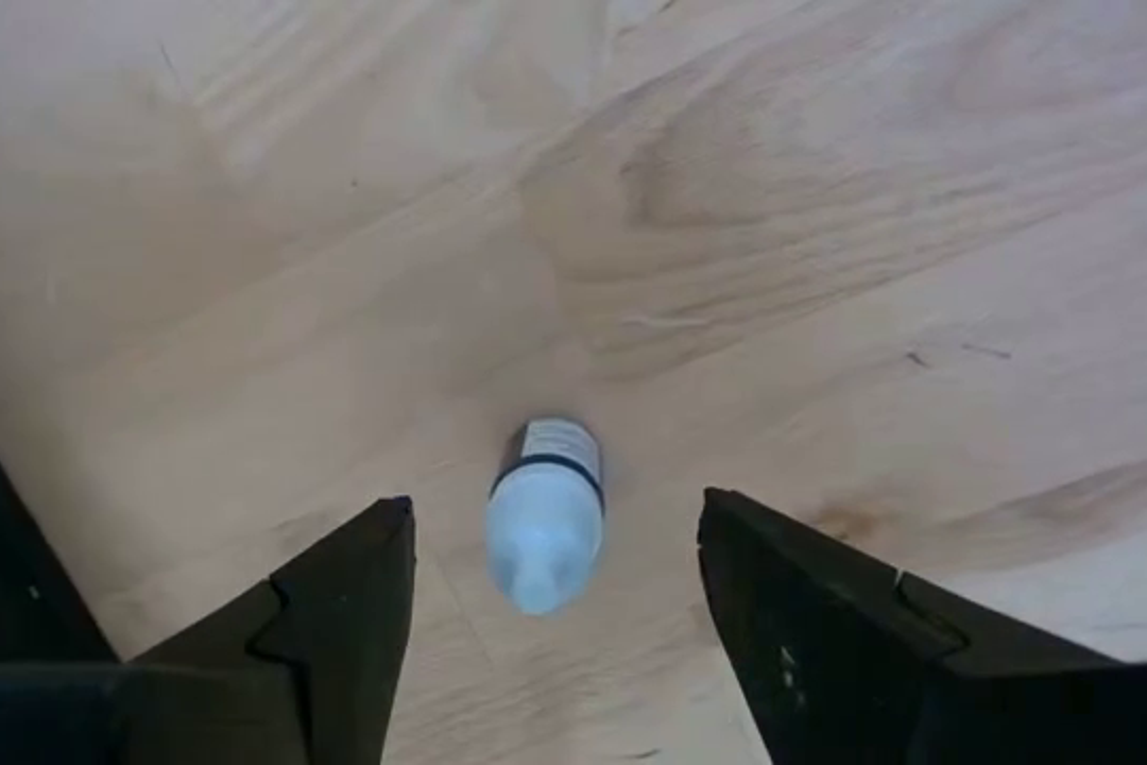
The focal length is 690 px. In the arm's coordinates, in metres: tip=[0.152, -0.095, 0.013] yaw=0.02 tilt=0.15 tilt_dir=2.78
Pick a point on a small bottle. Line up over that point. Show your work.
Small bottle: pixel (546, 508)
Spot straight below the gripper: (551, 509)
Gap right in the image ~ 0.000 m
Gap up in the image ~ 0.005 m
Image right, in the arm's axes = (cos(yaw), sin(yaw)) = (cos(0.02), sin(0.02)) = (1.000, 0.020)
Image up, in the arm's axes = (-sin(yaw), cos(yaw)) = (-0.020, 1.000)
Move = gap right * image right + gap up * image up = 0.000 * (1.000, 0.020) + 0.005 * (-0.020, 1.000) = (0.000, 0.005) m
Target = tip + move = (0.152, -0.095) + (0.000, 0.005) = (0.152, -0.090) m
Length of the move = sqrt(0.000**2 + 0.005**2) = 0.005 m
Lined up before the move (within 0.02 m)? 0.005 < 0.02, so yes
